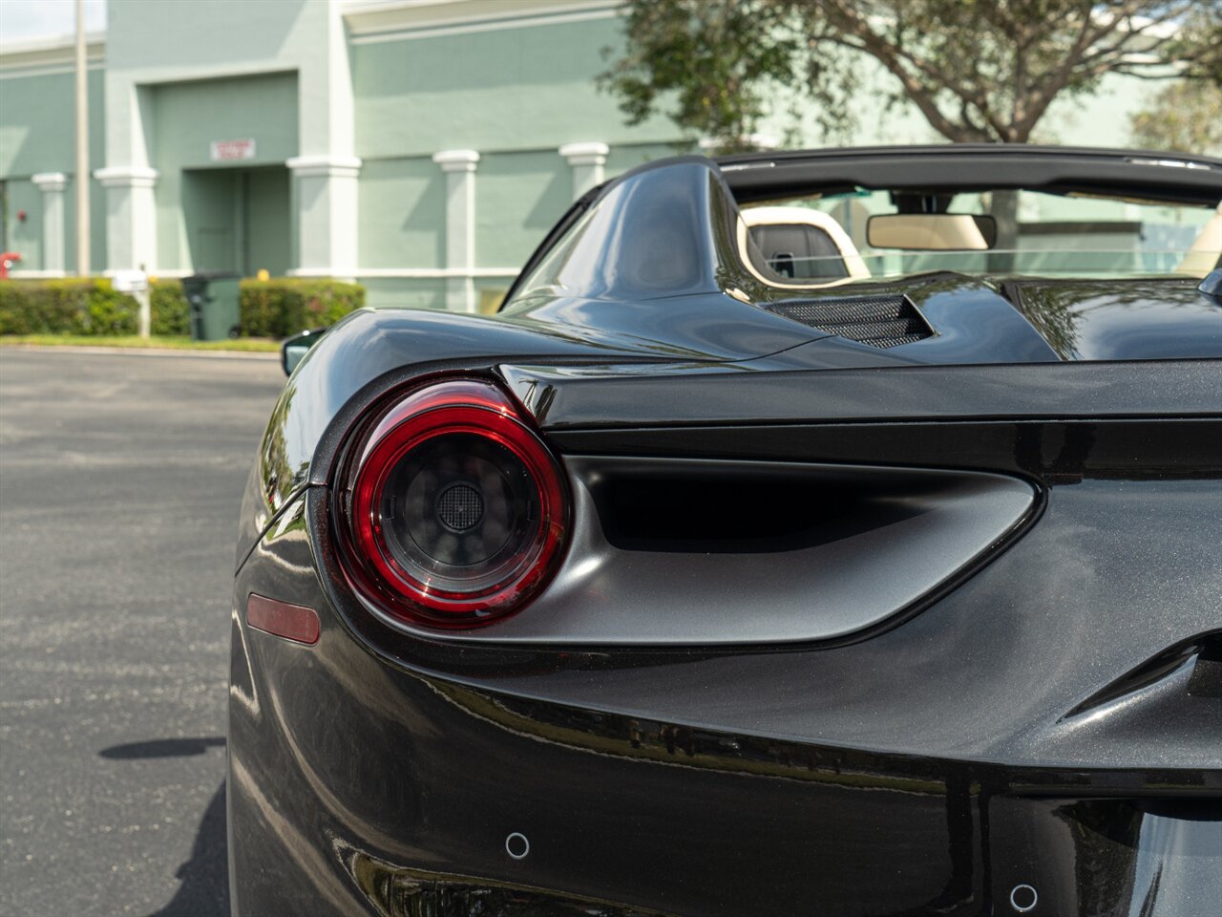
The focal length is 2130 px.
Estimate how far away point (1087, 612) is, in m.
1.77
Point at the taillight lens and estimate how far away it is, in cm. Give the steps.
Location: (451, 506)
Edge pixels: (446, 627), (456, 379)
Size in pixels = sqrt((456 - 446)^2 + (627 - 379)^2) = 248 px
Physical size: about 21.4 cm
Depth = focal length * physical size / size in pixels = 2130 * 21.4 / 248 = 183.8 cm
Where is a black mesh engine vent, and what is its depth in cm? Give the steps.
Location: (859, 318)
Edge pixels: (760, 305), (933, 330)
Size in pixels = sqrt((933 - 760)^2 + (330 - 305)^2) = 175 px
Physical size: about 16.5 cm
Depth = focal length * physical size / size in pixels = 2130 * 16.5 / 175 = 200.8 cm
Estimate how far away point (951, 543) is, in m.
1.80
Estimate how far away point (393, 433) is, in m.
1.85
